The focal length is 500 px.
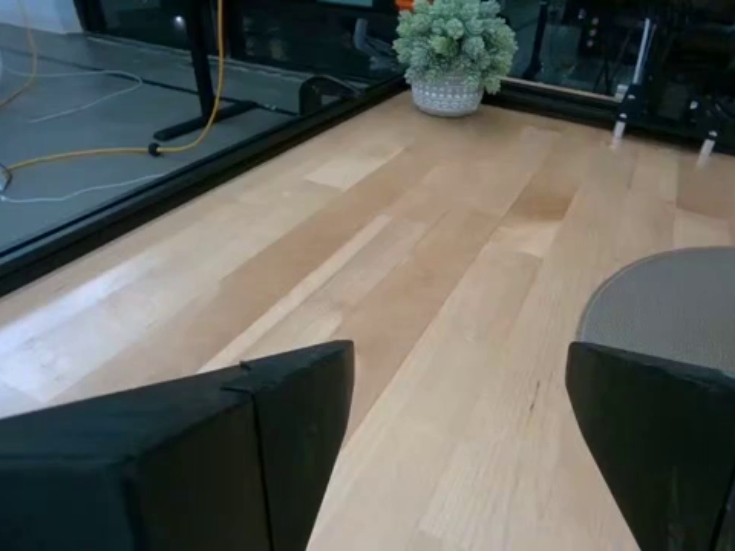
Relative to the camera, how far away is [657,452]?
7.4 centimetres

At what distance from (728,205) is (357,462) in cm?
44.9

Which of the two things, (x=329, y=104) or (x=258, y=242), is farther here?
(x=329, y=104)

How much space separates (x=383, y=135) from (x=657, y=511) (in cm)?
54.0

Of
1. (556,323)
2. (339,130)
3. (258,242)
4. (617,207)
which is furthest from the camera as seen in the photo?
(339,130)

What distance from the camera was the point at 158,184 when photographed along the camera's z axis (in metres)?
0.42

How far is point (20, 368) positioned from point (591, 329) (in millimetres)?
325

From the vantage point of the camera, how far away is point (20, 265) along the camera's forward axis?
13.04 inches

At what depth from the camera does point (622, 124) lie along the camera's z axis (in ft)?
1.97

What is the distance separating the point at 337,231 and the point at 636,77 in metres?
0.48

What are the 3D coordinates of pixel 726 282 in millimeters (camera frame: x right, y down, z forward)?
(271, 5, 346)

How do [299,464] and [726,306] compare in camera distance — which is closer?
[299,464]

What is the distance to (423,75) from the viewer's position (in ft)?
1.95

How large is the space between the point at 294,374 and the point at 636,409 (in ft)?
0.19

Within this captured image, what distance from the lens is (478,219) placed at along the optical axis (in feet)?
1.37

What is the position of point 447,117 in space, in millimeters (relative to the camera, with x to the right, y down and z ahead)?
(104, -202, 627)

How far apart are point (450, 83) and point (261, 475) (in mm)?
592

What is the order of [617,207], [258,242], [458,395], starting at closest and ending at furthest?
[458,395]
[258,242]
[617,207]

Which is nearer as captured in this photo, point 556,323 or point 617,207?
point 556,323

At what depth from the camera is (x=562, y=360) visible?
28.1 cm

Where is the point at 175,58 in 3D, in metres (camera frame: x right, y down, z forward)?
(-1.018, -1.159, 2.766)

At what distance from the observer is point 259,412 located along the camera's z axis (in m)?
0.07

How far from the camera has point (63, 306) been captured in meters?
0.32
